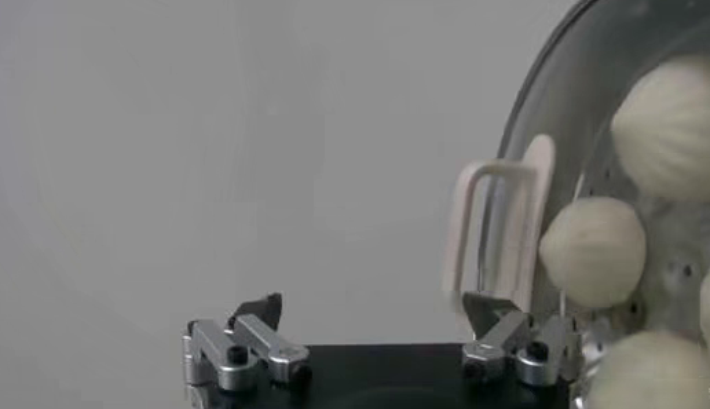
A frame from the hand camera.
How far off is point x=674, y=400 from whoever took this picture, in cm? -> 21.0 cm
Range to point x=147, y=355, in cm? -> 57.3 cm
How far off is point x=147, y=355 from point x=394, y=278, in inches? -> 12.9 in
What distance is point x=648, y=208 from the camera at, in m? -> 0.289 m
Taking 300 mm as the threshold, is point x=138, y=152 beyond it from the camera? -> yep
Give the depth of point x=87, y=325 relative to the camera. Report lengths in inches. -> 22.4 in
